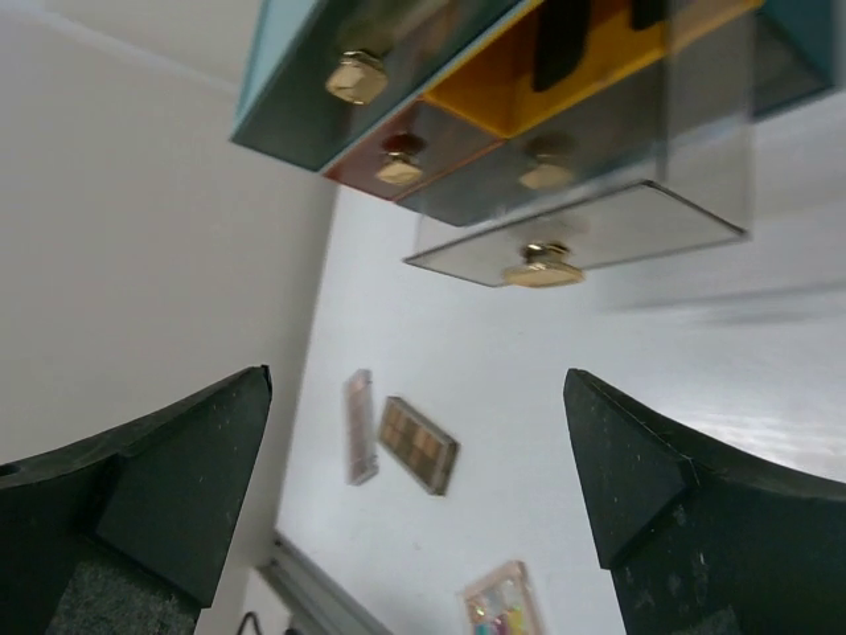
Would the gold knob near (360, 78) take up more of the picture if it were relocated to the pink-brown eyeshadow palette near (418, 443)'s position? No.
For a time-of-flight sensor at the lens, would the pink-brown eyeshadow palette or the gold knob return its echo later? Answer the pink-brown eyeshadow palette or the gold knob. The pink-brown eyeshadow palette.
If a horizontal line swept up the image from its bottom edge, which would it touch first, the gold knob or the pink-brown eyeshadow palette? The pink-brown eyeshadow palette.
